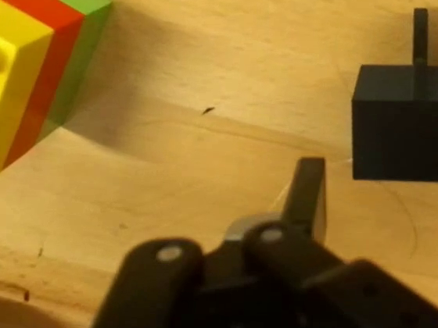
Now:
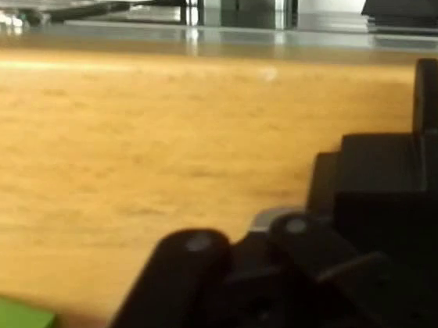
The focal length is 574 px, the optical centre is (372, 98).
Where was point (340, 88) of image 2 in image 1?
out of view
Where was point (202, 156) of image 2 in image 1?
out of view
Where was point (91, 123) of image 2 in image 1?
out of view
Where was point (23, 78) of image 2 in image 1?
out of view
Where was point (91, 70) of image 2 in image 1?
out of view
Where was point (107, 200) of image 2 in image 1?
out of view
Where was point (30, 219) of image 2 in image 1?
out of view
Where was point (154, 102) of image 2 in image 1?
out of view
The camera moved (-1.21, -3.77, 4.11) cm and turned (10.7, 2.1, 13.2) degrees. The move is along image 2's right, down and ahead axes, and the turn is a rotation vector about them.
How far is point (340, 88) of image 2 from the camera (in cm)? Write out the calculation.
Match in image 1: out of view, so can't triangulate
Depth ~ 16.4 cm
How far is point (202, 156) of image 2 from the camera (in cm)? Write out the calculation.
Match in image 1: out of view, so can't triangulate
Depth ~ 16.6 cm
